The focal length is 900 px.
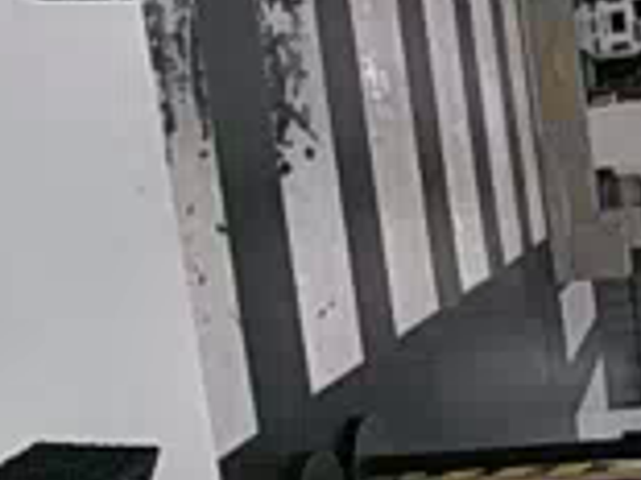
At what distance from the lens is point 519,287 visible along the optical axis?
526.8cm

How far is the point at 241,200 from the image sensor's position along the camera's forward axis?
2321mm

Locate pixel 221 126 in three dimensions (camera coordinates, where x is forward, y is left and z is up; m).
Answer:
(2.273, 0.233, 0.281)

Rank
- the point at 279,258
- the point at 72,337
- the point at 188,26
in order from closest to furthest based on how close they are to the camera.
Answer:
the point at 72,337
the point at 188,26
the point at 279,258

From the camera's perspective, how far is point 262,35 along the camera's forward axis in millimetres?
2530

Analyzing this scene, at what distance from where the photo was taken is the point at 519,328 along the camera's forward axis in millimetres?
5143

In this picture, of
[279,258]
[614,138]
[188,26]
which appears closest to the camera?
[188,26]

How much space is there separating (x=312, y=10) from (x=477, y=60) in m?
2.250

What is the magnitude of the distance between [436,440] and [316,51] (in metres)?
1.609

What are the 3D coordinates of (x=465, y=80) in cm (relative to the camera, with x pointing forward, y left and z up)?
(458.2, -75.4, 82.6)

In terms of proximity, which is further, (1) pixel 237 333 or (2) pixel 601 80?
(2) pixel 601 80

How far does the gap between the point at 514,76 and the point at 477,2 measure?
977 mm

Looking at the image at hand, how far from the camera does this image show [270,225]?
244.7 centimetres

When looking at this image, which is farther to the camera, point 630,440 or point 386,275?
point 386,275

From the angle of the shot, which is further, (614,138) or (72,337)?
(614,138)

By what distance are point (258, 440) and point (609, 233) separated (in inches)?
195.92

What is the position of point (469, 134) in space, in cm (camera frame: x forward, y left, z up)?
(451.9, -76.5, 53.9)

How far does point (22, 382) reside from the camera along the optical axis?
50.7 cm

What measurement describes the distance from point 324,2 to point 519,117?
10.419 ft

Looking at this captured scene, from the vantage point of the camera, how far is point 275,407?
7.741 ft

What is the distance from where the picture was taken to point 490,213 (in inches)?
188.14

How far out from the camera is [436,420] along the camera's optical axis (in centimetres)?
355.2

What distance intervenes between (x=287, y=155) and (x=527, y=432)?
9.992 ft
